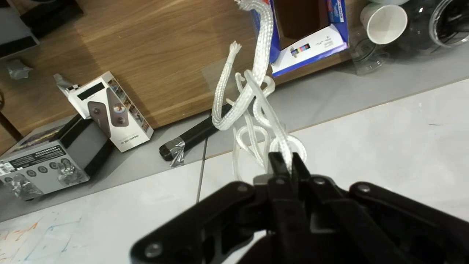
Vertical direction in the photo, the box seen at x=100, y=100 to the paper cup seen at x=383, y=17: up.
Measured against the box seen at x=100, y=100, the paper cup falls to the right in the image.
